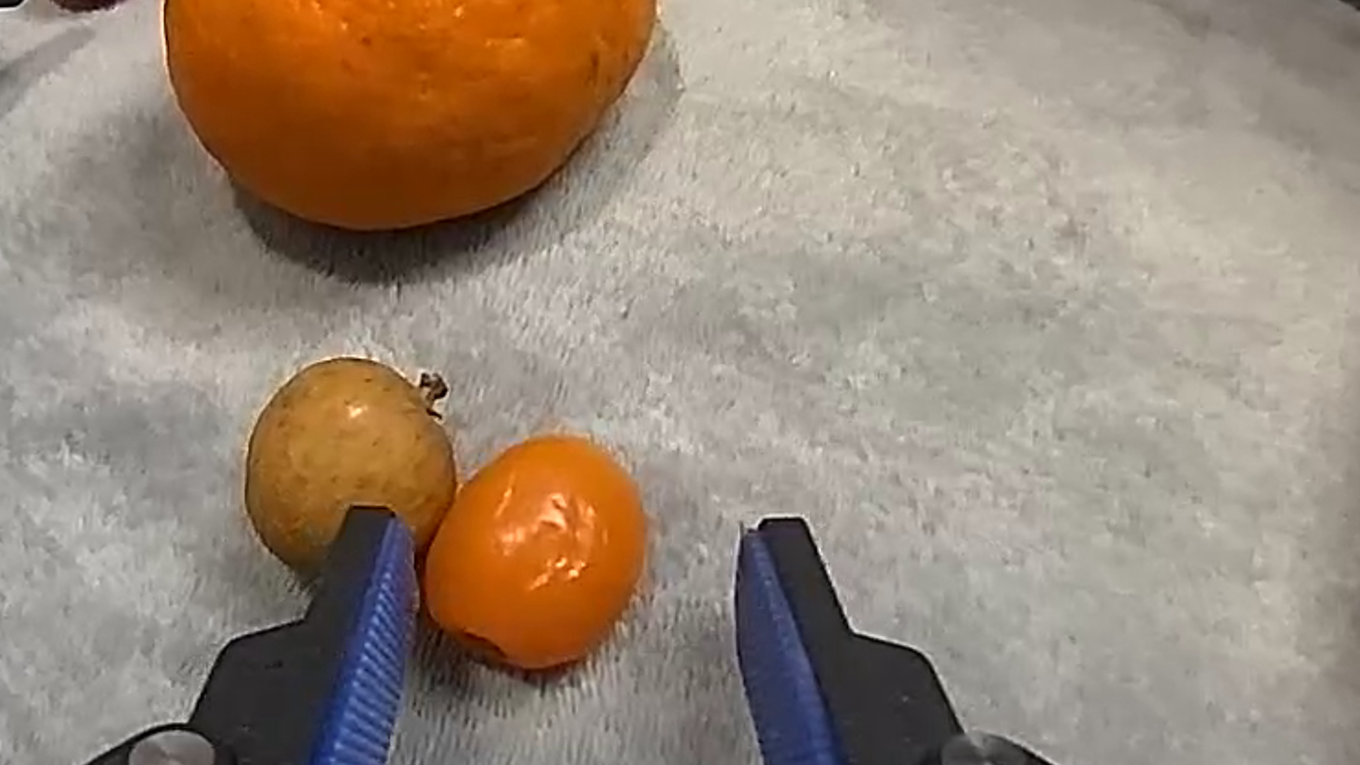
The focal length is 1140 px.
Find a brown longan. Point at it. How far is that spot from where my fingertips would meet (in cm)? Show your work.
Where the fingertips would meet: at (572, 575), depth ~ 12.9 cm
Brown longan: at (348, 462), depth ~ 12.9 cm
Ahead = object depth - fingertip depth = 12.9 - 12.9 = 0.0 cm
Right of the fingertips ~ -2.6 cm
Down from the fingertips ~ -1.3 cm
Total distance = sqrt(ahead**2 + right**2 + down**2) = sqrt(0.0**2 + (-2.6)**2 + (-1.3)**2) = 2.9 cm
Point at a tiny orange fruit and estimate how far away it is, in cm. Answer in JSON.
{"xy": [536, 550], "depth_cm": 12.3}
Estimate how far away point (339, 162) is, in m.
0.15
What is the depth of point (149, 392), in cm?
16.3
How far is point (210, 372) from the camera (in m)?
0.16
